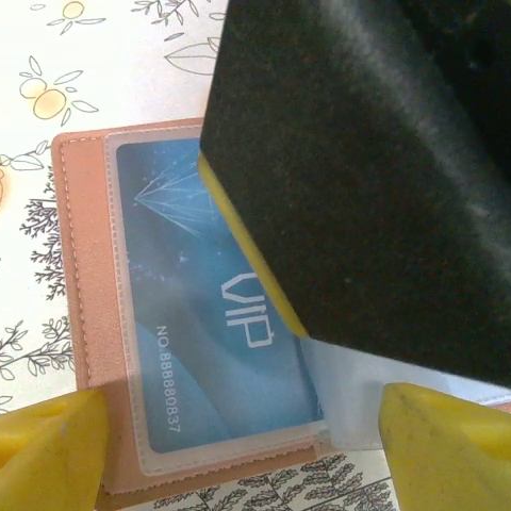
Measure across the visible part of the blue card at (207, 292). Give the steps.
True size ~ 8.5 cm
Endpoints: (177, 140), (237, 437)
Size in pixels = sqrt((237 - 177)**2 + (437 - 140)**2) = 303 px
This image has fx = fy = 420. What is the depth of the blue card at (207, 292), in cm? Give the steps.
Depth = focal length * true size / size in pixels = 420 * 8.5 / 303 = 11.8 cm
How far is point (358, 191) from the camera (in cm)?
5.0
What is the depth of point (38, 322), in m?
0.13
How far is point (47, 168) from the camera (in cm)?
14.3
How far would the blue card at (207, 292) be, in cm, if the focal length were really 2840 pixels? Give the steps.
Depth = focal length * true size / size in pixels = 2840 * 8.5 / 303 = 79.7 cm
